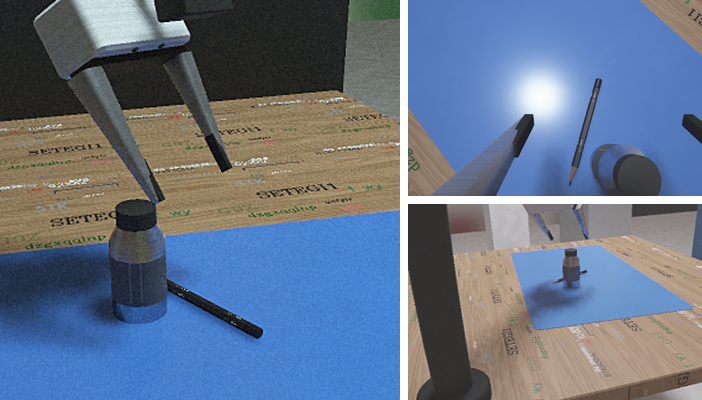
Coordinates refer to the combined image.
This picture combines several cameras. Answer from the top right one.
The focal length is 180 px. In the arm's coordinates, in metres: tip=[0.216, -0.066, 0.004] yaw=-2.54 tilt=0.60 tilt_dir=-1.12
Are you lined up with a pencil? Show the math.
Pencil: pixel (585, 129)
Where the gripper would land, going straight down: (587, 128)
Offset right in the picture: about -0.003 m
Offset up in the picture: about -0.001 m
Picture right, in the arm's axes = (cos(yaw), sin(yaw)) = (cos(-2.54), sin(-2.54)) = (-0.824, -0.566)
Picture up, in the arm's axes = (-sin(yaw), cos(yaw)) = (0.566, -0.824)
Move = offset right * picture right + offset up * picture up = -0.003 * (-0.824, -0.566) + (-0.001) * (0.566, -0.824) = (0.002, 0.003) m
Target = tip + move = (0.216, -0.066) + (0.002, 0.003) = (0.218, -0.063) m
Length of the move = sqrt(0.002^2 + 0.003^2) = 0.004 m
Lined up (within 0.02 m)? 0.004 < 0.02, so yes
